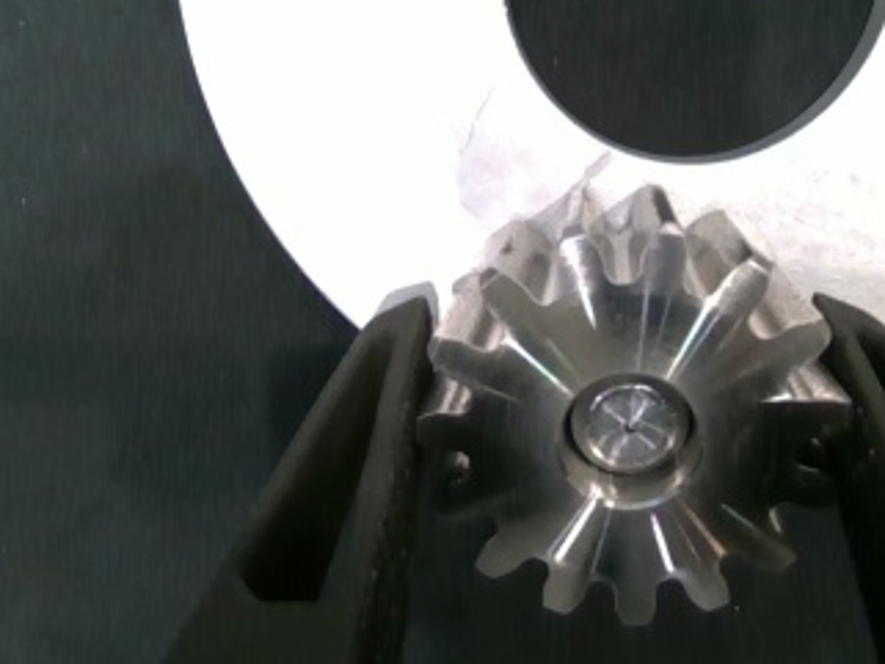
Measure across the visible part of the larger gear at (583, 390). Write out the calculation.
Physical size ≈ 4.5 cm
Edge pixels: (439, 335), (805, 476)
Apparent size = √((805 − 439)² + (476 − 335)²) = 392 px
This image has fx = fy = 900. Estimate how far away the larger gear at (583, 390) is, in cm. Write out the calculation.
Depth = focal length × physical size ÷ apparent size = 900 × 4.5 ÷ 392 = 10.3 cm
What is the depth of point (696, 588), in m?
0.11
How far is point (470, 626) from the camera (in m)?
0.16
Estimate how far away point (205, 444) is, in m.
0.15
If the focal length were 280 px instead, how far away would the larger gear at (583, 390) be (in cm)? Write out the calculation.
Depth = focal length × physical size ÷ apparent size = 280 × 4.5 ÷ 392 = 3.2 cm
